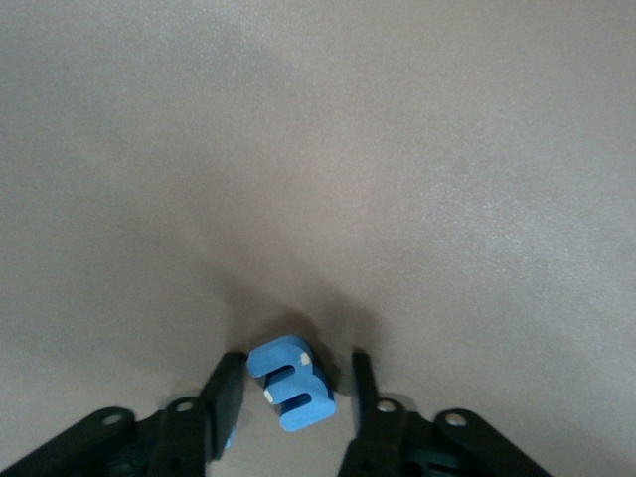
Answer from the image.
Q1. Point (x=136, y=412) — depth? [inches]
A1. 6.2 inches

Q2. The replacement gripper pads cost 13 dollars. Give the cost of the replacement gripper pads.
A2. 13 dollars

Q3. I'd like the distance from the camera to the blue chunky letter at (x=291, y=384). [inches]
A3. 5.6 inches

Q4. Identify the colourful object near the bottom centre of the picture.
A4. It is a chunky blue piece shaped like a number 3 or a rounded letter.

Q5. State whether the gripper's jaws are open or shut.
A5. The gripper's jaws are open.

Q6. The blue chunky letter at (x=291, y=384) to point (x=175, y=321), how far? [inches]
A6. 2.0 inches

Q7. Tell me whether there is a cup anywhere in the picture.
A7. No, there is no cup in the picture.

Q8. Which has the larger distance to the camera, point (x=71, y=356) or point (x=89, y=49)?
A8. Point (x=71, y=356)

